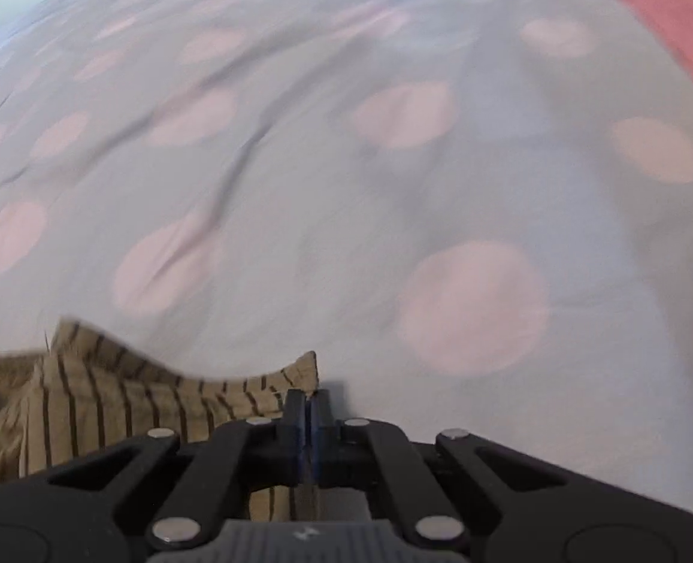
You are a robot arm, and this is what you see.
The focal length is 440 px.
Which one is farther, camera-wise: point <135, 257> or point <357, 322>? point <135, 257>
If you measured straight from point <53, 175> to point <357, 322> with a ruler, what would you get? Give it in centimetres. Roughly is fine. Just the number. 31
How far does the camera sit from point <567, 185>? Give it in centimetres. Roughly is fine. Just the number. 23
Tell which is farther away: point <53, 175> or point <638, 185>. point <53, 175>
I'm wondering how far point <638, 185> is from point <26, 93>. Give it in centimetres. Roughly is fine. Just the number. 69
